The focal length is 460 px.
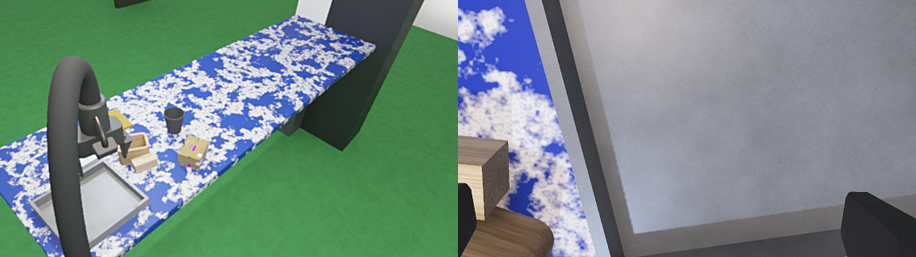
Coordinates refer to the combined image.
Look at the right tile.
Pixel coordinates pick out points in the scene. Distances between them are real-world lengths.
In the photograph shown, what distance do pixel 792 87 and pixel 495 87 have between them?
0.16 metres

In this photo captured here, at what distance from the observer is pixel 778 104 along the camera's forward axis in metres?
0.24

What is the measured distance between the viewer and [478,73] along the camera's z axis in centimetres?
24.1

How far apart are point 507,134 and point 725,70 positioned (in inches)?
4.91

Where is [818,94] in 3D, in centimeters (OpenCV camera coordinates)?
(7.0, -1.8, 24.0)

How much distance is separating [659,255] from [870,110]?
148 millimetres

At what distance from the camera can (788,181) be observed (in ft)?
0.85

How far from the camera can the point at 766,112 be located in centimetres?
24.4

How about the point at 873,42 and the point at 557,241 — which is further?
the point at 557,241

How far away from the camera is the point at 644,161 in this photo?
0.835ft

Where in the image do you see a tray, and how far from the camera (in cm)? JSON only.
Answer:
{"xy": [745, 121], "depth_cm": 24.6}

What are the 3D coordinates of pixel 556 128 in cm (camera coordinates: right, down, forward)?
(-7.2, 0.0, 25.1)

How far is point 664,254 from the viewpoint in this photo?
27.4cm

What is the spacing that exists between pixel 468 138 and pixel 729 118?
142 millimetres

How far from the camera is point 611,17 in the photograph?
0.23 meters

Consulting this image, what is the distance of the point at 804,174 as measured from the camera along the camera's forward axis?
0.841ft
